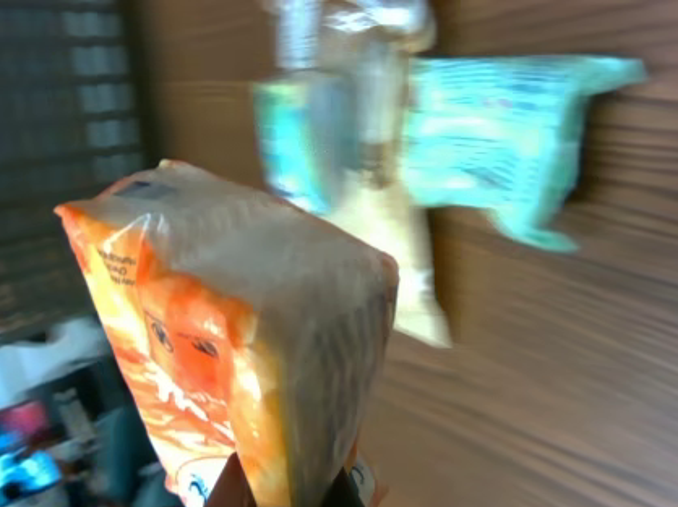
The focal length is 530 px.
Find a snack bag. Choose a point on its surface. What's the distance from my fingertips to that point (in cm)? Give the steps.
Where the fingertips would meet: at (299, 482), depth: about 9.5 cm
Snack bag: at (497, 107), depth: about 20.6 cm
Forward = object depth - fingertip depth = 20.6 - 9.5 = 11.1 cm
Right of the fingertips: about 7.8 cm
Down from the fingertips: about -10.6 cm
Distance = sqrt(forward^2 + right^2 + down^2) = sqrt(11.1^2 + 7.8^2 + (-10.6)^2) = 17.2 cm
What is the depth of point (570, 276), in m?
0.23
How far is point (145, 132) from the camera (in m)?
0.57
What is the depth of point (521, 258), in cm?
25.0
